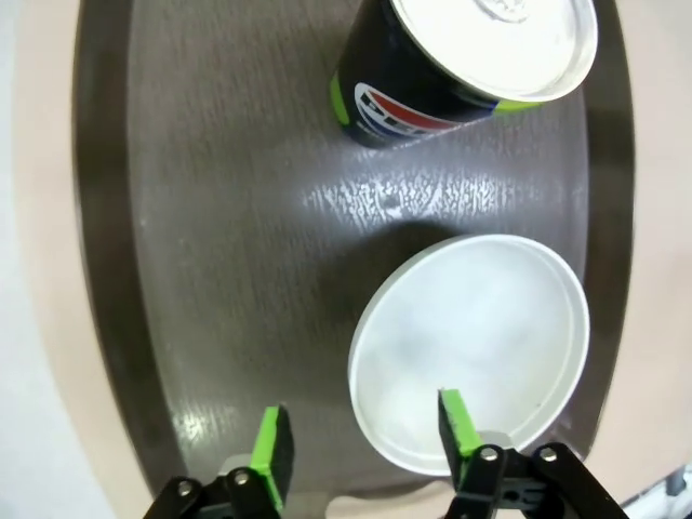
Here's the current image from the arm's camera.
Which is the closer of the two, the surface at [267, 483] or the surface at [283, 143]?
=> surface at [267, 483]
I'd like to know which is nearer the camera: the surface at [100, 279] or the surface at [629, 386].
=> surface at [100, 279]
distance from camera to the white bowl at [476, 334] (centimetres)? Number only.
=> 18.8
From the camera, how far is the surface at [491, 318] (centimetres)? Number only.
=> 18.6
